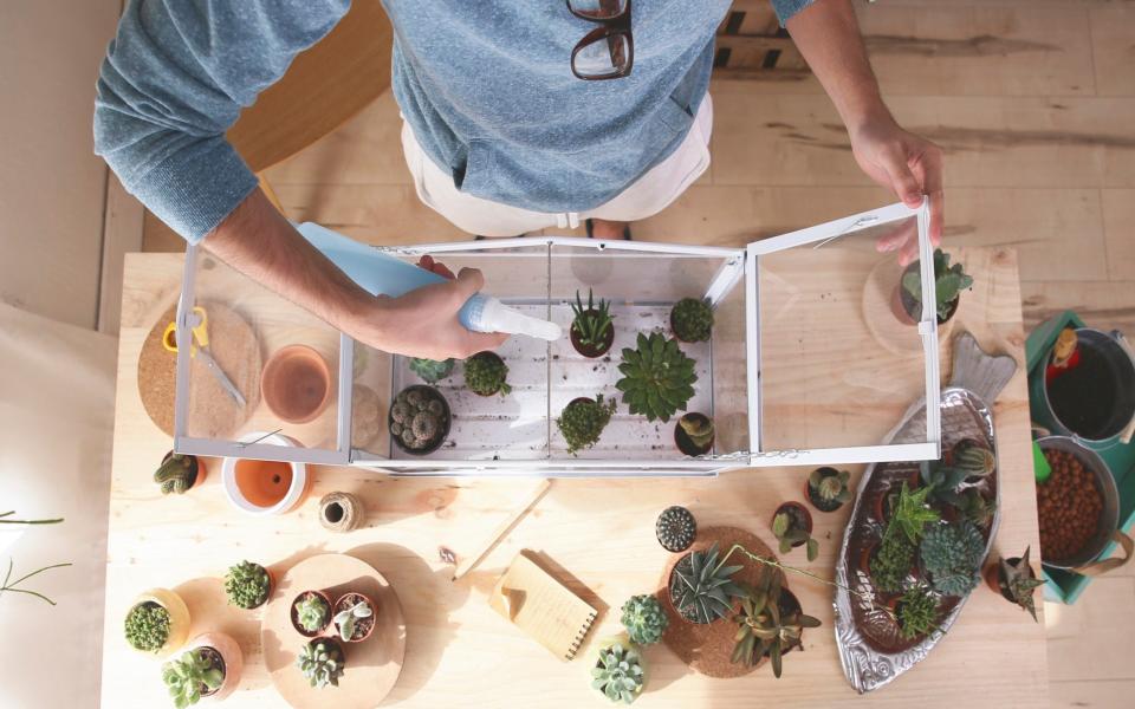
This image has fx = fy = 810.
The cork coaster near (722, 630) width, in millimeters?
approx. 182 mm
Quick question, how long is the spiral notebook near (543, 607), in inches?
approx. 5.0 in
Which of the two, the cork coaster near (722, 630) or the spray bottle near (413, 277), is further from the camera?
the cork coaster
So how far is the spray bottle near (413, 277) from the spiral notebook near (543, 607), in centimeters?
approx. 44.7 cm
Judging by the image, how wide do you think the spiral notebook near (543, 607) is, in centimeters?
approx. 7.4 cm
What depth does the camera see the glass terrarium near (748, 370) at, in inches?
approx. 36.4 in
